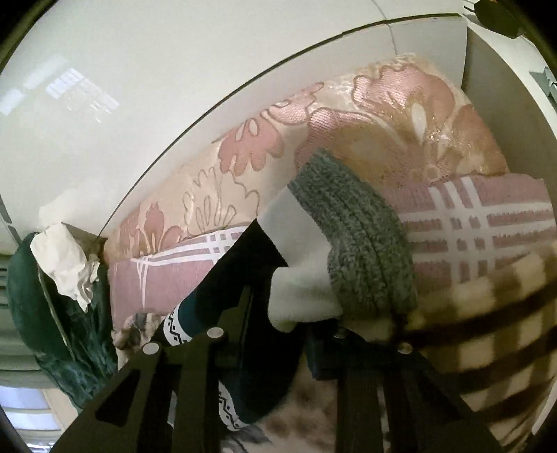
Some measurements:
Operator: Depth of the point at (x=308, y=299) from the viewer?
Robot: 3.1in
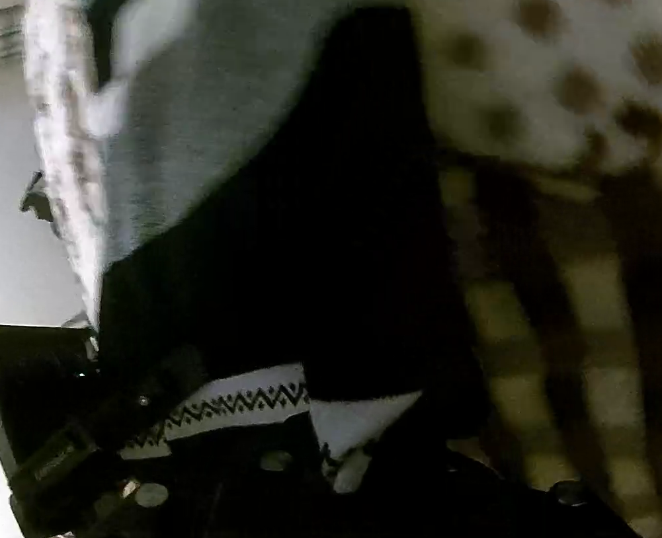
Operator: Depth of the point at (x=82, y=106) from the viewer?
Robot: 13.7in
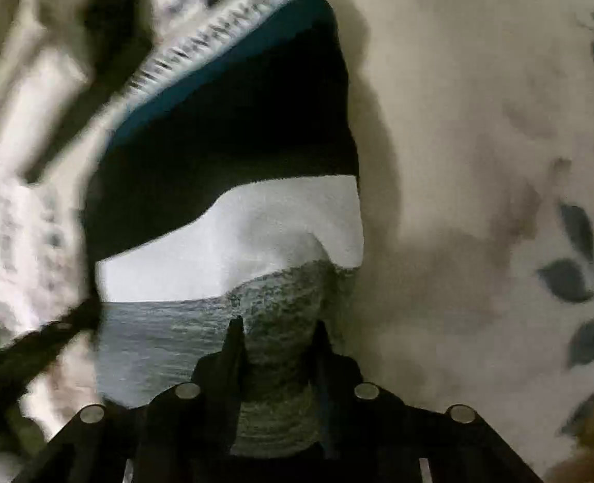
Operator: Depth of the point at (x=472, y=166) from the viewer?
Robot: 4.5in
